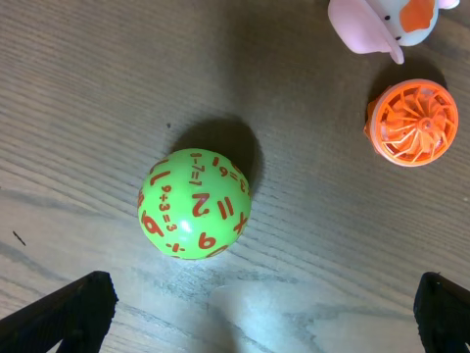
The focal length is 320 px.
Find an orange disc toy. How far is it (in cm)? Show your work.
Location: (411, 126)
Edges: (374, 146), (453, 99)
Size in the image = √((453 − 374)² + (146 − 99)²) = 92 px
Actual size ≈ 5.2 cm
Depth = focal length × actual size ÷ size in the image = 320 × 5.2 ÷ 92 = 18.1 cm
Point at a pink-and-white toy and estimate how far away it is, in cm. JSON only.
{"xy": [379, 25], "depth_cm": 16.1}
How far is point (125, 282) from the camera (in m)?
0.245
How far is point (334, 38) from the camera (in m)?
0.201
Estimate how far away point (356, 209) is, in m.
0.227
